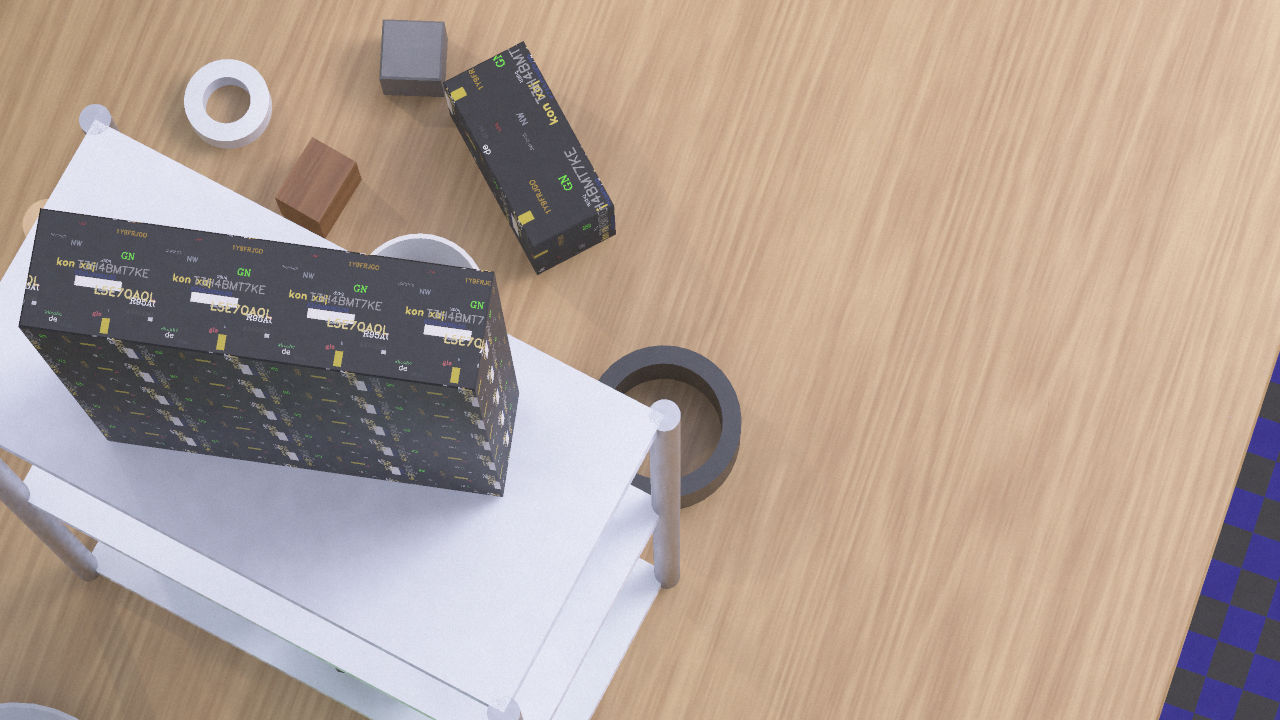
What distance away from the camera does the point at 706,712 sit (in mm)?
2404

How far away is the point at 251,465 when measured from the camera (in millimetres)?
1899

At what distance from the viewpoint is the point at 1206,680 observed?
10.085 feet

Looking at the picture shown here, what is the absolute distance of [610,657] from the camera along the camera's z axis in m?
2.397

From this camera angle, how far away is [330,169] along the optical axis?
2436 millimetres

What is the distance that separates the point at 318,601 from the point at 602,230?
61.1cm

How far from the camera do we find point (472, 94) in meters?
2.412

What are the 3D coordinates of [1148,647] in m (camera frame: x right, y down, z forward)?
(0.328, 0.186, 2.410)

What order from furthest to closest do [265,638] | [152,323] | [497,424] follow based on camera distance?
[265,638], [497,424], [152,323]

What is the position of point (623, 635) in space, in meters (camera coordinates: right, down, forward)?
(-0.011, 0.177, 2.399)

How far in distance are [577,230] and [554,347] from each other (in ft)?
0.297

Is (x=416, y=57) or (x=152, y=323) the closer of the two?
(x=152, y=323)

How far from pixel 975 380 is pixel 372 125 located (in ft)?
1.428

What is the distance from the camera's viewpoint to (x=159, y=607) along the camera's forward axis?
2422 mm

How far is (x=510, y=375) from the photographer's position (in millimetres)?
1827

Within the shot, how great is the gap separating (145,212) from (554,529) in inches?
10.61

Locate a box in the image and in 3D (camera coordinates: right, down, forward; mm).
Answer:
(276, 350), at (-160, -4, 1638)

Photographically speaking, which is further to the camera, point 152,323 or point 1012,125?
point 1012,125
